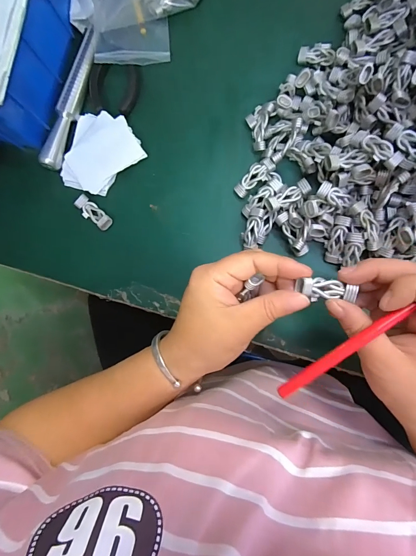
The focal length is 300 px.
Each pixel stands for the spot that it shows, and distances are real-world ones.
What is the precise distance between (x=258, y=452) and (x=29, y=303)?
1.16 m

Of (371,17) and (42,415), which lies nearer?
(42,415)

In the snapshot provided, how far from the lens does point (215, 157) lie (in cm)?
32.5

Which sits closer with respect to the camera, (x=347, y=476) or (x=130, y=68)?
(x=347, y=476)

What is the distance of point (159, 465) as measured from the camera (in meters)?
0.17

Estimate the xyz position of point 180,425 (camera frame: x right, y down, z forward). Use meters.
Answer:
(-0.019, 0.098, 0.203)

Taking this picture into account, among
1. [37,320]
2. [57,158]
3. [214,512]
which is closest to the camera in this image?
[214,512]

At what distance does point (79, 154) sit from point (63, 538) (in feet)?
1.09

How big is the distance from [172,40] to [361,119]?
21.9 centimetres

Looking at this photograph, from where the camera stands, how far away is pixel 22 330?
3.769 feet

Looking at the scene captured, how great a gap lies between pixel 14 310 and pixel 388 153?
50.93 inches

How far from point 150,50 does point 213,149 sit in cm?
12.8

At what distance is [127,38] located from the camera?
33.3 cm

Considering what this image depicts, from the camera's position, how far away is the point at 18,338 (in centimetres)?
115.3

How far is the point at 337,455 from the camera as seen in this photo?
8.22 inches

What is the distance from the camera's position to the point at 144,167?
33.0 cm

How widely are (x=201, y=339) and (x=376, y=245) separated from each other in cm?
18.4

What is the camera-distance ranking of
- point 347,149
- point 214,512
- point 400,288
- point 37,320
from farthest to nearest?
point 37,320
point 347,149
point 400,288
point 214,512

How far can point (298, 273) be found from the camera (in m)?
0.21

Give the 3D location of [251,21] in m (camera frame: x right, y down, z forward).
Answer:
(0.048, -0.283, 0.335)

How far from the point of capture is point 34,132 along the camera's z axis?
32.2 centimetres

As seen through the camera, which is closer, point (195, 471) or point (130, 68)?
point (195, 471)

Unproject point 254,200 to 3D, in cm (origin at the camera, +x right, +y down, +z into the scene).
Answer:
(4.7, -7.8, 30.6)
